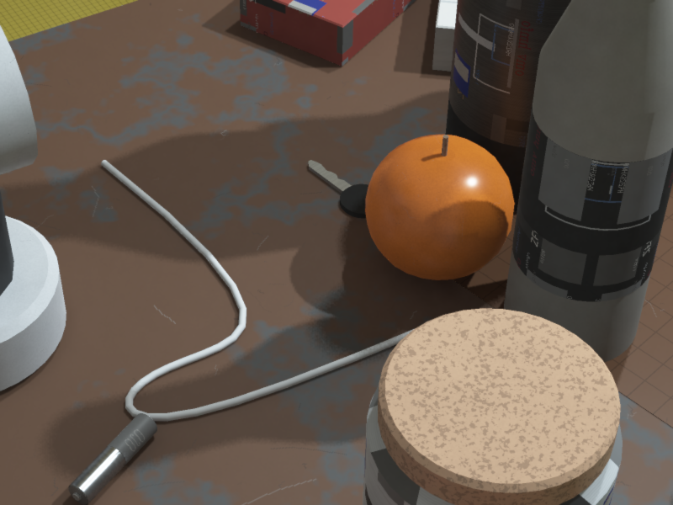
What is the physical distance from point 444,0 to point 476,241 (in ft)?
0.659

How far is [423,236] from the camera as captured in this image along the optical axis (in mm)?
607

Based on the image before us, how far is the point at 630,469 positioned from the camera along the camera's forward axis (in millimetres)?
570

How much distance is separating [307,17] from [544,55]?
0.249 m

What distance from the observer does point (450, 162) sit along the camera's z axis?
61.2 centimetres

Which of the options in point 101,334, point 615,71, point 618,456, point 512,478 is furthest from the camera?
point 101,334

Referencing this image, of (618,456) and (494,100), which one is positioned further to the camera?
(494,100)

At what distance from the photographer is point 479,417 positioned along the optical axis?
1.493ft

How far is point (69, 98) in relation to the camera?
0.741 m

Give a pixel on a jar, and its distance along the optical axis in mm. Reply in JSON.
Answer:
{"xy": [492, 416], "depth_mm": 455}

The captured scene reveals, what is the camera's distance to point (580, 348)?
47.8 centimetres

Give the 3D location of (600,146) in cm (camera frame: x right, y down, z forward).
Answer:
(9.9, -4.0, 52.6)

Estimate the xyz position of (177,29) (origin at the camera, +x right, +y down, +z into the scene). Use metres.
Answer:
(-0.090, -0.125, 0.788)

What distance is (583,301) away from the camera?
58.2 centimetres

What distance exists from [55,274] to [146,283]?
55mm

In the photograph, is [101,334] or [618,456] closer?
[618,456]

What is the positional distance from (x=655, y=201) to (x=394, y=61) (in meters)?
0.251

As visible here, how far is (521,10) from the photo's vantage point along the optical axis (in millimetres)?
605
